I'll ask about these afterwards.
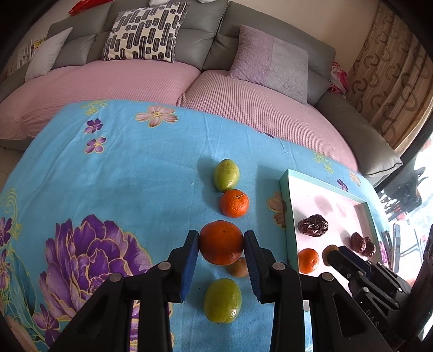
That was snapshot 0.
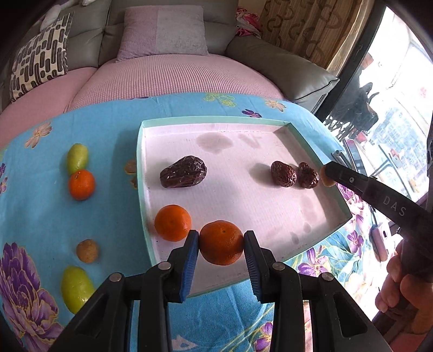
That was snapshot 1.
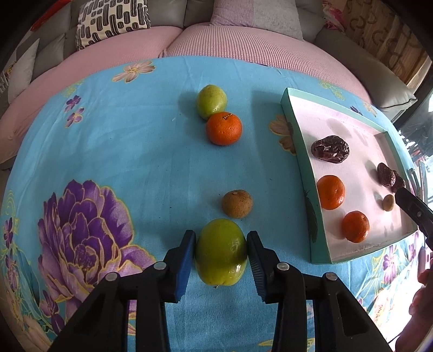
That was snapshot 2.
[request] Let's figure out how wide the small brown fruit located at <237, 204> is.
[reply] About 27 mm.
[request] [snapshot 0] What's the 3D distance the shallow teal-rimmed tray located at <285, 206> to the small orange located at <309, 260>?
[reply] About 95 mm.
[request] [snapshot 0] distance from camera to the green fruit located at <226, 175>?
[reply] About 229 mm.
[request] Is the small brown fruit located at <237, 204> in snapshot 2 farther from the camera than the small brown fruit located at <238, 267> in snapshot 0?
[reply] No.
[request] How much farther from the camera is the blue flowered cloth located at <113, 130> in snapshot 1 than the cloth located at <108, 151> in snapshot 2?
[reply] 65 mm.
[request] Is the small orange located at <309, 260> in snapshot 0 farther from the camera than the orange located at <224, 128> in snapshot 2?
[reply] Yes.
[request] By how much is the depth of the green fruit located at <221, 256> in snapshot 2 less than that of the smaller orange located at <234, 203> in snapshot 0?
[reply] 106 mm.
